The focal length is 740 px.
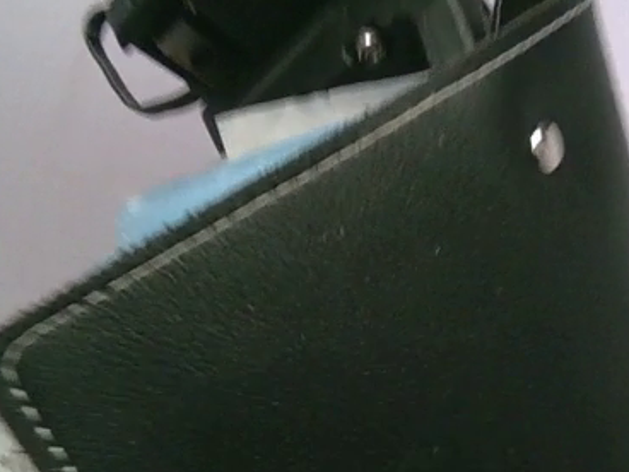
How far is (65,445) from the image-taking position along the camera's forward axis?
8.9cm

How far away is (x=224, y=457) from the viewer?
0.312 feet

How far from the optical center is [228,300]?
0.093 m

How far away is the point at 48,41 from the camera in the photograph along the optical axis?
0.662 m

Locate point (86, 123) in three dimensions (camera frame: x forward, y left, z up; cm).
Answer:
(70.5, 20.7, 10.1)

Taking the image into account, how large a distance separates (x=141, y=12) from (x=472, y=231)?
3.93 inches

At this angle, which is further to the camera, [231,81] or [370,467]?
[231,81]

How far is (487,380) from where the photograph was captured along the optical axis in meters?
0.103

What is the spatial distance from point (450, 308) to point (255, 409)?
3.0cm

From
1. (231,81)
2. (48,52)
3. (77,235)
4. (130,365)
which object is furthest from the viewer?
(77,235)

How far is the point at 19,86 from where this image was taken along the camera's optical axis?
66.6 centimetres

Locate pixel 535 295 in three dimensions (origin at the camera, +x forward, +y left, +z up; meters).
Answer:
(0.103, -0.032, -0.008)

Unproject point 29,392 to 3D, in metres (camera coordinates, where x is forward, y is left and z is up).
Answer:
(0.087, 0.033, -0.018)

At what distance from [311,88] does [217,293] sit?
83mm

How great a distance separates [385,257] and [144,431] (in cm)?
3.8

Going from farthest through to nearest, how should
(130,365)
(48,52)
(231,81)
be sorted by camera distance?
(48,52) → (231,81) → (130,365)

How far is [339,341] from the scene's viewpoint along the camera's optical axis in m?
0.097

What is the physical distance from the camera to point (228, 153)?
0.559ft

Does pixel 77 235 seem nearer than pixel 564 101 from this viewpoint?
No

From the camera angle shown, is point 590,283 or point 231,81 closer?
point 590,283

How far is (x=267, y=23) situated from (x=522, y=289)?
94mm

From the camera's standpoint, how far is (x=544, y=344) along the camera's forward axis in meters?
0.104
